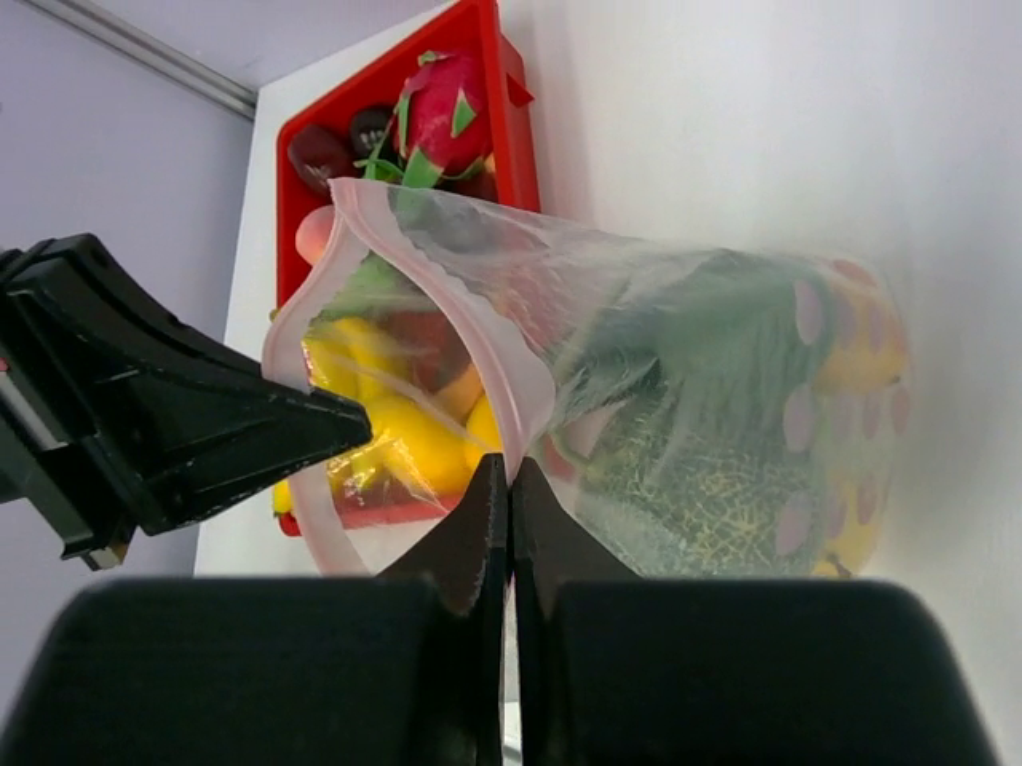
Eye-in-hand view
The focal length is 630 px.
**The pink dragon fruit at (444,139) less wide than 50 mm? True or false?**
false

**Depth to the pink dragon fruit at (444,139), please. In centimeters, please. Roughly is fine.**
52 cm

